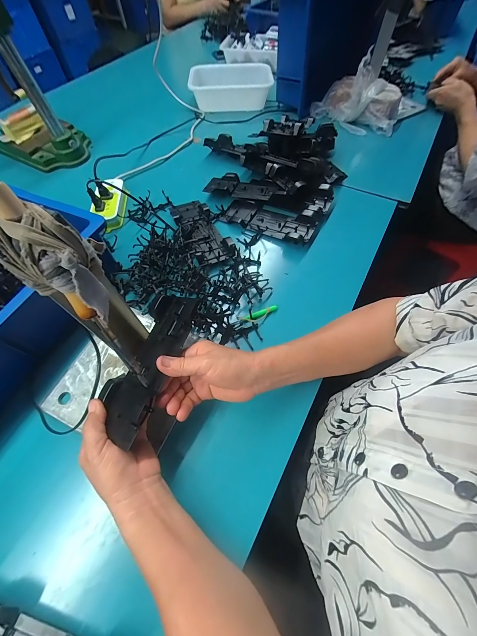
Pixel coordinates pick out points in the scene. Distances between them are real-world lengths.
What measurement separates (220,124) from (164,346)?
691mm

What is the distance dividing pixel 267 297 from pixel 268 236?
0.141m

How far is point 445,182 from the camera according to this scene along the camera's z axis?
82.3 cm

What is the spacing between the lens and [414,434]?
21.1 centimetres

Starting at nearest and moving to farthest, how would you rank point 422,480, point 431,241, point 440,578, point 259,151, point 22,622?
point 440,578 → point 422,480 → point 22,622 → point 259,151 → point 431,241

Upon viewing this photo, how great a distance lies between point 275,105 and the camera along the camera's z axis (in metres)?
0.780

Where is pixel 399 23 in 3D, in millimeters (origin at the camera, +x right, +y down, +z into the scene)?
(639, -1169, 1018)

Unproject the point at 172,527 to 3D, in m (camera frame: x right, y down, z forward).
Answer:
(-0.068, 0.216, 0.265)

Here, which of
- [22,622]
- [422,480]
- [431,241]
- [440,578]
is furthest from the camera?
[431,241]

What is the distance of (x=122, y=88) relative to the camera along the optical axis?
738 mm

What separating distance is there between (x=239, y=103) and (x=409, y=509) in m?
0.992

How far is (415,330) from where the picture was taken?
296 mm

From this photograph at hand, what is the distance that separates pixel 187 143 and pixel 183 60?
886 millimetres

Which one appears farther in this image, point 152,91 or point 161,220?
point 152,91

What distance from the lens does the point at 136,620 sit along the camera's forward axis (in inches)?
10.64

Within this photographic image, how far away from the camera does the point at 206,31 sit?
103.7 centimetres

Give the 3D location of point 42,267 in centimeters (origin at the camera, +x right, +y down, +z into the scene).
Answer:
(-15.4, -4.0, 20.2)

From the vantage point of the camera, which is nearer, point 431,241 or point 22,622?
point 22,622

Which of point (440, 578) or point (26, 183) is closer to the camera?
point (440, 578)

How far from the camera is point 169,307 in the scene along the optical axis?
363 millimetres

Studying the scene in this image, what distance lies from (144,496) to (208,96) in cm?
96.6

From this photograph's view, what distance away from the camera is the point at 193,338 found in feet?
1.368

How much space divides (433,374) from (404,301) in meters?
0.136
